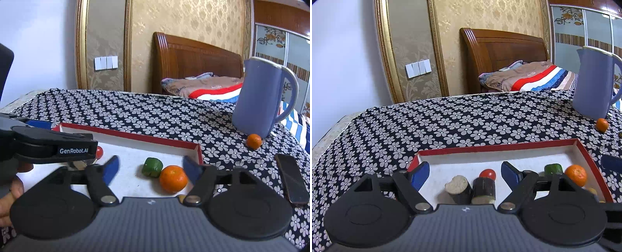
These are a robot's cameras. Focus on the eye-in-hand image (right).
- What's the range from the camera to the red-rimmed tray at 498,148? No need to be exact.
- 248 mm
- Looking at this photo, what's the depth of the spot at pixel 459,173? No need to be exact.
- 247 mm
- What is the depth value of the small red tomato at 487,174? No need to be exact.
- 213 mm
- Measure how far the red-rimmed tray at 498,148 and the small red tomato at 487,174 are from each other. No need to be exact.
- 55 mm
- Could you work out the distance between the spot at pixel 380,98 and the spot at pixel 548,51? No need to be exact.
- 2918 mm
